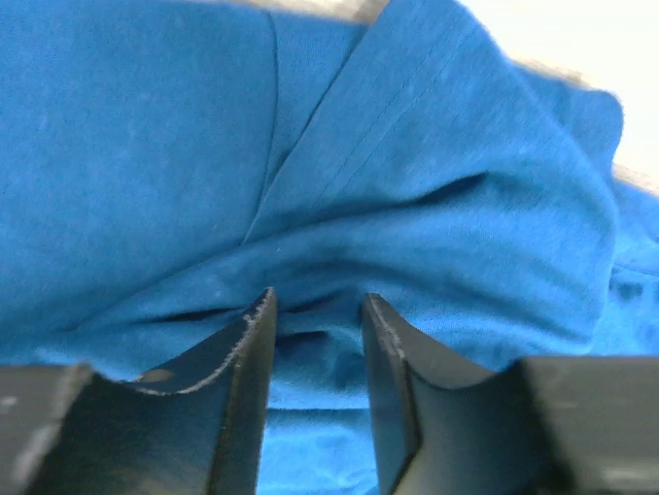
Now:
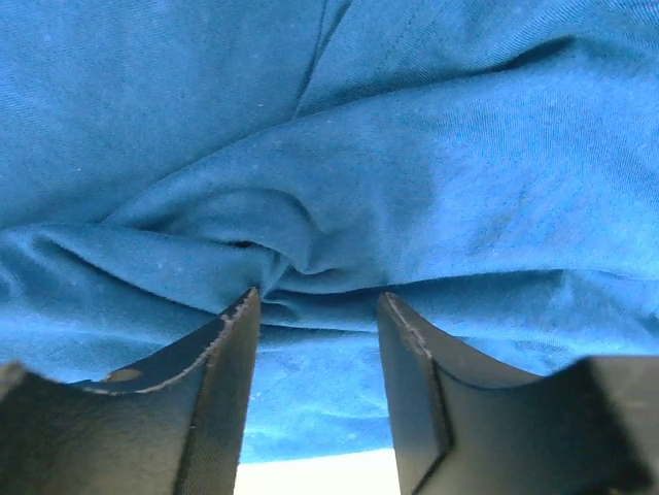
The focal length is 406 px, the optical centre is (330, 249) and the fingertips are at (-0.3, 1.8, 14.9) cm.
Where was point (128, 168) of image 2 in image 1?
[91, 283]
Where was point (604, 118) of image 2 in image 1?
[516, 238]
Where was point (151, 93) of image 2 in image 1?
[115, 220]
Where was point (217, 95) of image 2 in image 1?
[175, 220]
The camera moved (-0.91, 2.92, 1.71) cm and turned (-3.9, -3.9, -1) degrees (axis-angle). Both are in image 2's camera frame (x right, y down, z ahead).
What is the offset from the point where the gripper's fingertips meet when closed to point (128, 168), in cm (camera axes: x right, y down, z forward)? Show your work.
Match in image 1: (91, 283)
Lens distortion: small
Without the rotation = (91, 283) rotated by (3.9, 3.9, 1) degrees = (127, 251)
Shift in y = 251 - 168 = 83 px
Pixels from centre = 251 - 249 = 2 px
Depth = (focal length * move down - pixels from centre * move ahead) / shift = (406 * 2.92 - 2 * 1.71) / 83 = (1185.52 - 3.42) / 83 = 1182.1 / 83 = 14.2 cm
Right of the camera = (x - centre x) * depth / focal length = (128 - 330) * 14.2 / 406 = -7.1 cm
Down from the camera = (y - centre y) * depth / focal length = (168 - 249) * 14.2 / 406 = -2.8 cm
From the fingertips = (right, down, depth) - fingertips = (-7.1, -2.8, 14.2) - (-0.3, 1.8, 14.9) = (-6.8, -4.6, -0.7) cm
If I closed now, would that point be between the fingertips? no
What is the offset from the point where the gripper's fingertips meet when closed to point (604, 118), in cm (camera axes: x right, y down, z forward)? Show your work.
Match in image 1: (516, 238)
Lens distortion: small
Without the rotation = (516, 238) rotated by (3.9, 3.9, 1) degrees = (552, 213)
Shift in y = 213 - 118 = 95 px
Pixels from centre = 213 - 249 = -36 px
Depth = (focal length * move down - pixels from centre * move ahead) / shift = (406 * 2.92 - (-36) * 1.71) / 95 = (1185.52 - (-61.56)) / 95 = 1247.08 / 95 = 13.1 cm
Right of the camera: about 9.0 cm
Down from the camera: about -4.3 cm
From the fingertips = (right, down, depth) - fingertips = (9.0, -4.3, 13.1) - (-0.3, 1.8, 14.9) = (9.3, -6.1, -1.8) cm
If I closed now, would that point be between the fingertips? no
